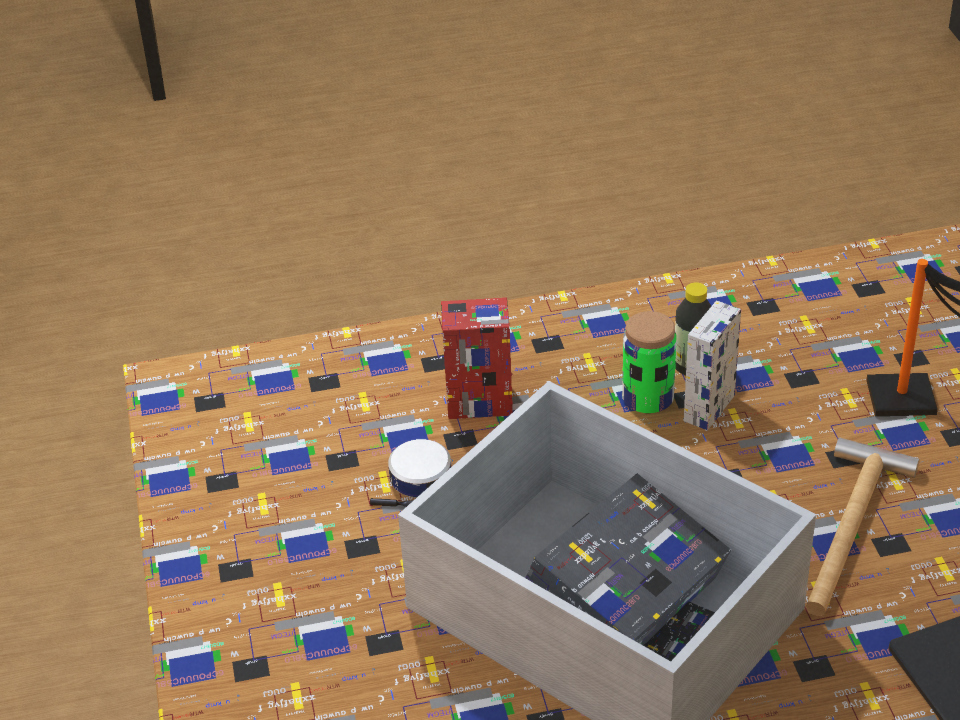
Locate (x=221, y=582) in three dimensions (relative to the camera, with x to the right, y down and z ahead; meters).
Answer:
(-0.334, 0.288, 2.307)

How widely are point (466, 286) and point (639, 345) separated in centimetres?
155.2

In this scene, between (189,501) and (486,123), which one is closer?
(189,501)

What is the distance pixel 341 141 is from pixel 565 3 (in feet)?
2.806

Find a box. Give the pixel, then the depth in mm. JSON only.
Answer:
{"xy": [631, 561], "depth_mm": 2180}

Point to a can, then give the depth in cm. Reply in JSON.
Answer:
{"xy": [417, 466], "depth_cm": 240.4}

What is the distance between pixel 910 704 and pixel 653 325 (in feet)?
2.056

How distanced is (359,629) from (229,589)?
186 mm

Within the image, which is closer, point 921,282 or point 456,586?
point 456,586

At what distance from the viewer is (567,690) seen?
212.0 centimetres

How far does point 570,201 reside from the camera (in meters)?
4.185

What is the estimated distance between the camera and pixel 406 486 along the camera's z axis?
2.394 m

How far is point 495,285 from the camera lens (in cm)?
396.0

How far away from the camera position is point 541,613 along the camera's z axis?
6.770ft

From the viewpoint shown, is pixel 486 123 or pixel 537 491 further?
pixel 486 123

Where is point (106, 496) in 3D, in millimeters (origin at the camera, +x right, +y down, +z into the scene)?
(-735, 268, 3509)

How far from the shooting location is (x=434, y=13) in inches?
191.19

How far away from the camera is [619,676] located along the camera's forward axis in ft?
6.658

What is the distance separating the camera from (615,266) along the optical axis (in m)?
3.995
